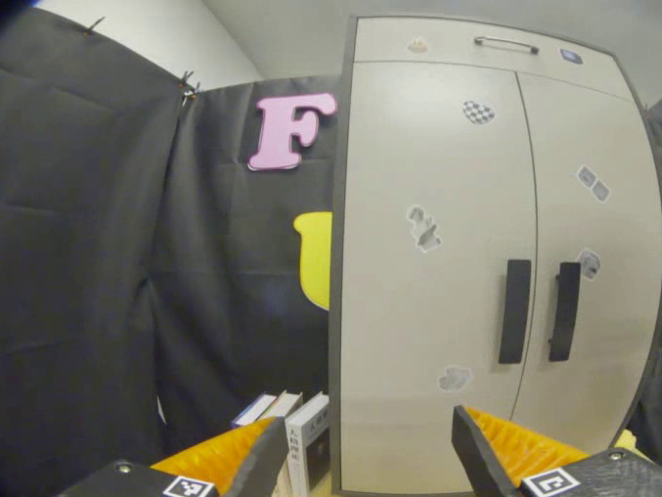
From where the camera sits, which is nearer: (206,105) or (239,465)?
(239,465)

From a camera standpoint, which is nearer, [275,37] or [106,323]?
[106,323]

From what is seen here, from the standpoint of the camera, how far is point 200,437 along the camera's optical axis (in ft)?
2.086

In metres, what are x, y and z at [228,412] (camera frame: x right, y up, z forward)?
(-0.269, -0.456, 0.654)

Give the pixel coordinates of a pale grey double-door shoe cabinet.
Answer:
(493, 258)

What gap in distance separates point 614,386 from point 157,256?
907 mm

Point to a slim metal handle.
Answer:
(507,45)

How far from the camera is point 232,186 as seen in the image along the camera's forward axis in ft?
2.414

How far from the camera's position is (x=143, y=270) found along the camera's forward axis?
26.02 inches

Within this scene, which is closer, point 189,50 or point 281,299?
point 281,299

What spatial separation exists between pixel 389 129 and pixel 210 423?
0.817 metres

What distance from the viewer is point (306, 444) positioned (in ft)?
0.887

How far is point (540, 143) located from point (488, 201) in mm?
96

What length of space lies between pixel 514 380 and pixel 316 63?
7.001ft

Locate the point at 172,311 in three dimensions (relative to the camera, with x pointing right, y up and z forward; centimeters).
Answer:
(-38.7, -16.6, 67.7)

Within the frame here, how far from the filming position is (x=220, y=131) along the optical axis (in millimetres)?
767

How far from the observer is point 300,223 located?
0.689 meters

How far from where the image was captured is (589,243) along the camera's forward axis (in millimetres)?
228

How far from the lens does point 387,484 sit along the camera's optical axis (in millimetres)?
237
